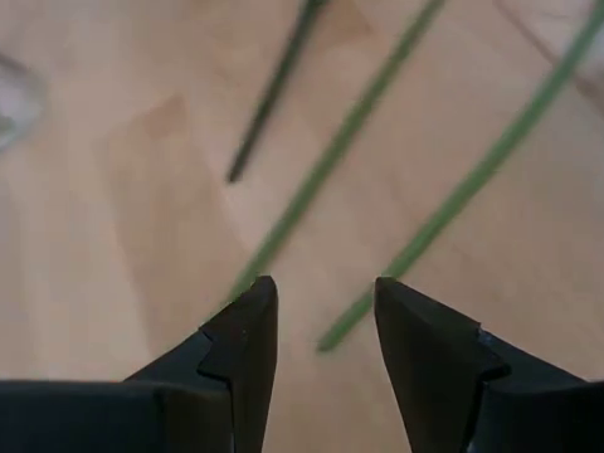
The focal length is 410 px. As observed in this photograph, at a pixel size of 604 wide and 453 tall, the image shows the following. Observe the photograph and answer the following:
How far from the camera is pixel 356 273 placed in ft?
0.478

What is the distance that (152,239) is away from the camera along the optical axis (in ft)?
0.551

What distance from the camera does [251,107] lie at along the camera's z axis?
0.596 ft

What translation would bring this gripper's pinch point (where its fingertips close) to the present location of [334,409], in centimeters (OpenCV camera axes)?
(0.2, 3.9, 2.2)

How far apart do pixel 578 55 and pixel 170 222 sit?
6.84 inches

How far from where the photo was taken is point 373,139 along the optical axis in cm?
16.3

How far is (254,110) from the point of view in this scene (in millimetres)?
180

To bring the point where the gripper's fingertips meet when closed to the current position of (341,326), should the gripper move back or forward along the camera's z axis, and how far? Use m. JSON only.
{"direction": "forward", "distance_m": 0.031}

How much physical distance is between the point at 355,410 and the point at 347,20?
164 millimetres

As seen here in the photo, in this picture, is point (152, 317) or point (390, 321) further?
point (152, 317)

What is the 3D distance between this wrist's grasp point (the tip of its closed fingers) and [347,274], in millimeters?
38

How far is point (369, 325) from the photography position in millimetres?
138

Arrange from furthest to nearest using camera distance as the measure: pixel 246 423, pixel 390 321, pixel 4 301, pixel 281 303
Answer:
1. pixel 4 301
2. pixel 281 303
3. pixel 390 321
4. pixel 246 423

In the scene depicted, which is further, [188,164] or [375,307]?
[188,164]

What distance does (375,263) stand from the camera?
0.146 meters

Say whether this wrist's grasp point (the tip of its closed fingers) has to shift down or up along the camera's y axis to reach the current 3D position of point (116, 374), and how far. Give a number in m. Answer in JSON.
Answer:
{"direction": "down", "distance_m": 0.036}

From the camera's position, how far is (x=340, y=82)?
176 millimetres

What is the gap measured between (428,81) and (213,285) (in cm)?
11.9

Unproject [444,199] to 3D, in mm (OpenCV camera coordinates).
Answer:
(52, -10, 149)

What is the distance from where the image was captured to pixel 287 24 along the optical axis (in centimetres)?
19.4

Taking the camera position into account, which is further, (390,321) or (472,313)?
(472,313)

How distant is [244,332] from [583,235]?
4.78 inches

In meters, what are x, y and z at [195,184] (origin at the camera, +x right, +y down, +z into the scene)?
(-0.045, -0.018, 0.173)

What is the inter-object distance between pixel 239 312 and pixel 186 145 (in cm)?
12.0

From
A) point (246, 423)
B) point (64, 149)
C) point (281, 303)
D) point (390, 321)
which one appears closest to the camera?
point (246, 423)

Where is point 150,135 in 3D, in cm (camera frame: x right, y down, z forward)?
(-7.1, -4.2, 18.8)

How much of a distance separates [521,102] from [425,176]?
4.7cm
